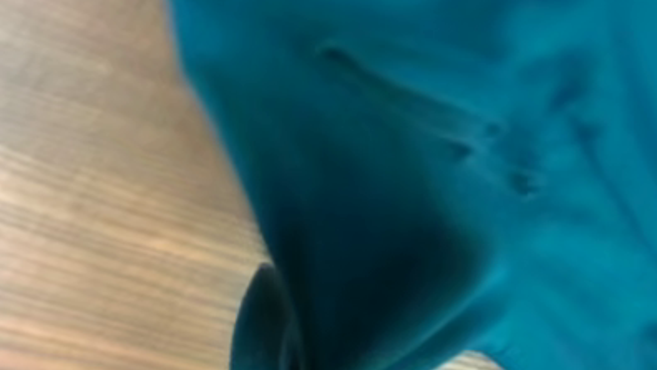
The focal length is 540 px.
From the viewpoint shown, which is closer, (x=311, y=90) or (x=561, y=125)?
(x=311, y=90)

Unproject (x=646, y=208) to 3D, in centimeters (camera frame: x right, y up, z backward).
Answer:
(23.3, -1.7, -39.8)

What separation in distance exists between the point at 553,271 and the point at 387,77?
0.199 meters

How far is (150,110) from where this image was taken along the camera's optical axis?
9.58 inches

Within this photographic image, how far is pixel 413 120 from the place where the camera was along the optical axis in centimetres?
30.4

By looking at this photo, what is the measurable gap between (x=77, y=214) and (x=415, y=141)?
0.181m

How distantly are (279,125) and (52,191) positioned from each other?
110 mm

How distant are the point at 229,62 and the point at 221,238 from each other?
8.9cm

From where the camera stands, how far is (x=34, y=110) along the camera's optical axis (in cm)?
22.5

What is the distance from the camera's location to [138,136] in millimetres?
245

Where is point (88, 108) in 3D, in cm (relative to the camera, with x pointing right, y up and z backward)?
(-10.4, 3.3, -23.3)

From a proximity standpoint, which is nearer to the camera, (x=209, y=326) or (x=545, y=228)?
(x=209, y=326)

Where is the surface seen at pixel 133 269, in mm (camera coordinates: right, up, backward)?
(-99, -43, -269)

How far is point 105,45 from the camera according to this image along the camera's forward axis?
0.744ft

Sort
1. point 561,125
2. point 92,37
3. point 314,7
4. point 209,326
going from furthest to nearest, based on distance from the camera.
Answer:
point 561,125 → point 209,326 → point 314,7 → point 92,37

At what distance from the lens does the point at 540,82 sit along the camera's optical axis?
12.81 inches

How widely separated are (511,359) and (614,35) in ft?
0.779

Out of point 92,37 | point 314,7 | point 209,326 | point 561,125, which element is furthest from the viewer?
point 561,125

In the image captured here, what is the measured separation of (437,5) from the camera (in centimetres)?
28.7

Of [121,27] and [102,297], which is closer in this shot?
[121,27]

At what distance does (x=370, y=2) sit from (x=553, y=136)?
5.94 inches

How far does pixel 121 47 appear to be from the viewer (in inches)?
9.03

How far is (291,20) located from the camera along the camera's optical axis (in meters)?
0.260
